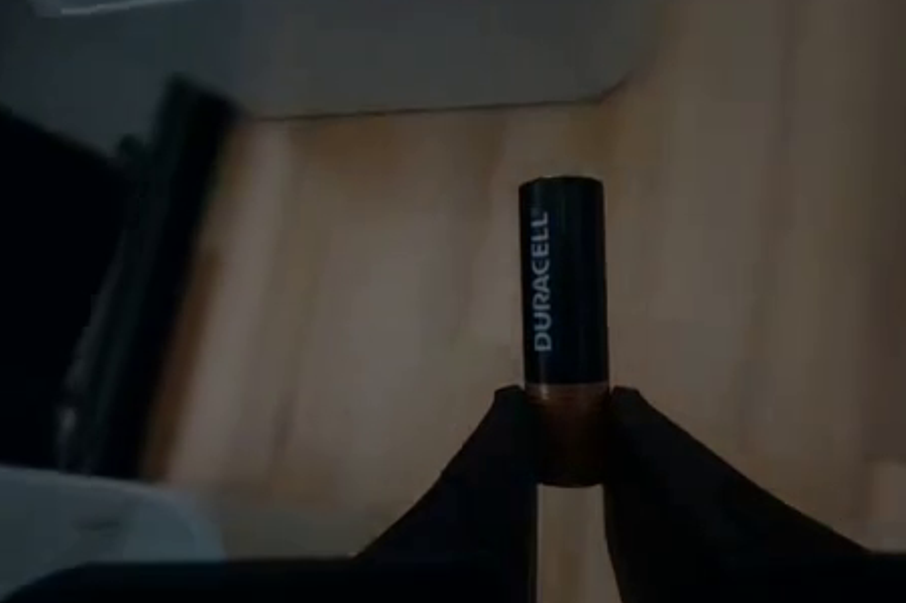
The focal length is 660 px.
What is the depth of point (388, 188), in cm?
23.9
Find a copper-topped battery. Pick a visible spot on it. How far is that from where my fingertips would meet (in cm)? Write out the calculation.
Where the fingertips would meet: pixel (575, 423), depth ≈ 11.0 cm
Copper-topped battery: pixel (561, 200), depth ≈ 10.2 cm
Forward = object depth - fingertip depth = 10.2 - 11.0 = -0.8 cm
Right of the fingertips ≈ -0.3 cm
Down from the fingertips ≈ -3.6 cm
Total distance = √(forward² + right² + down²) = √((-0.8)² + (-0.3)² + (-3.6)²) = 3.7 cm
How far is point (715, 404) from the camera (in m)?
0.179
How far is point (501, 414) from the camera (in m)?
0.095
